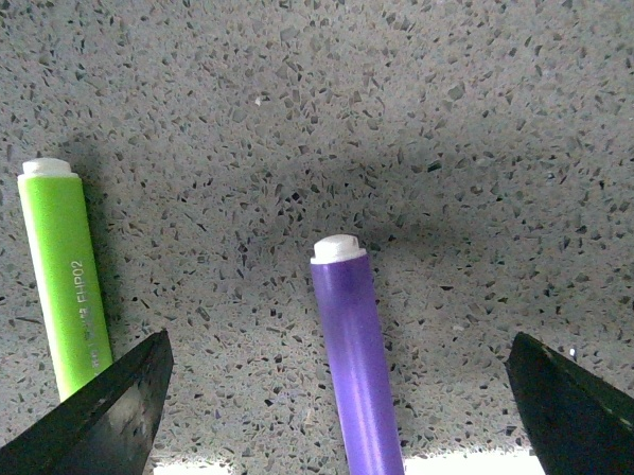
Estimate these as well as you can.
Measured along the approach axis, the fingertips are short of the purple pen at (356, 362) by 0.6 cm.
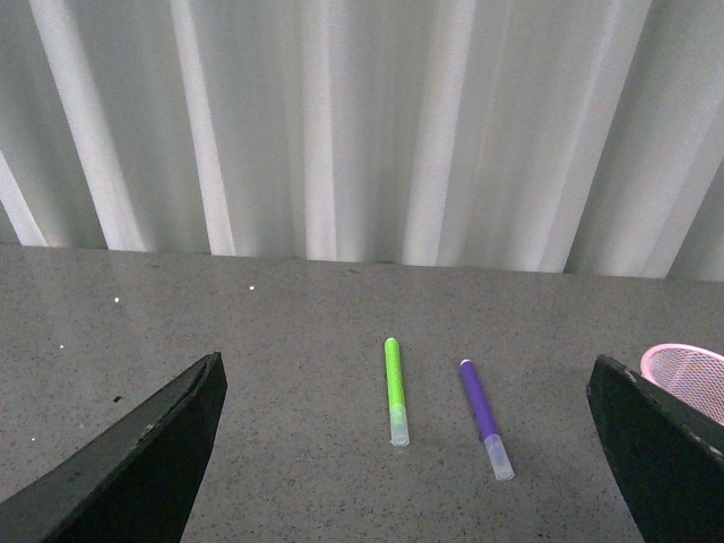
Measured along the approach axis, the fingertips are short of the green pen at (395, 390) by 25.3 cm.
